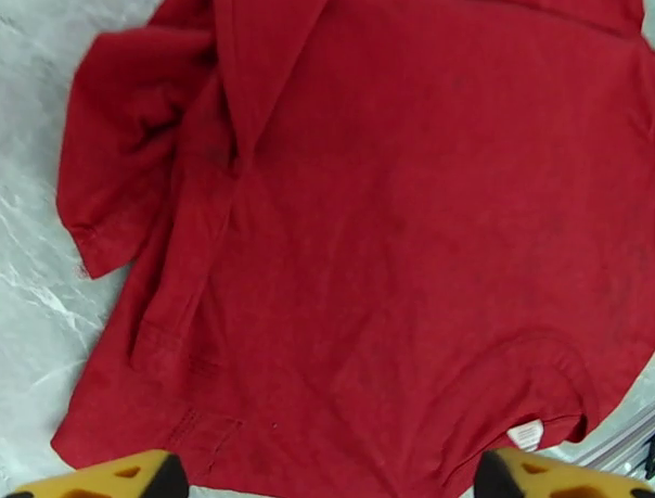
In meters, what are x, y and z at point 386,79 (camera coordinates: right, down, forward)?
(0.033, -0.095, 0.244)

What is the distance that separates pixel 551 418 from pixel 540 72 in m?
0.27

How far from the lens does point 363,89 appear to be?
0.24m

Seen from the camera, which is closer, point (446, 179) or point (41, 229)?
point (41, 229)

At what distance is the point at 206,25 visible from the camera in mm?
203

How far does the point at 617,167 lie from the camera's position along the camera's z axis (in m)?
0.33

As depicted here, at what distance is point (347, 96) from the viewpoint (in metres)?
0.24

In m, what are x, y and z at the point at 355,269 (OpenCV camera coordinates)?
(0.015, 0.011, 0.251)

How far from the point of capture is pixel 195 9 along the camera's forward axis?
0.20 m

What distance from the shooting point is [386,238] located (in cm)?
25.5

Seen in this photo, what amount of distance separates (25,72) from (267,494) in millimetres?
280

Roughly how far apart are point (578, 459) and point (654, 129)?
12.77 inches

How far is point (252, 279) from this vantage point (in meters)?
0.24

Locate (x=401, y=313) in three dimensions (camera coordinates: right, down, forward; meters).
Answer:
(0.043, 0.037, 0.263)

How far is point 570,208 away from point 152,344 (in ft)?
0.97

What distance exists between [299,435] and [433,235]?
14.1cm

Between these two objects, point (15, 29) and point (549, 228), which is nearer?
point (15, 29)

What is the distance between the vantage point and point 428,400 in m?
0.28

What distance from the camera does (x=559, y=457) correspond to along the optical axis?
13.09 inches

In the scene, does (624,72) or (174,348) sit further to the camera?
(624,72)

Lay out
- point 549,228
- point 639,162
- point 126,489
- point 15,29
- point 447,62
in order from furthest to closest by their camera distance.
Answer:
point 639,162
point 549,228
point 447,62
point 15,29
point 126,489

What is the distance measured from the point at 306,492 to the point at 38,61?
0.30 m

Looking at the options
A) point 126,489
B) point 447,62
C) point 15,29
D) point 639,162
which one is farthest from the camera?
point 639,162
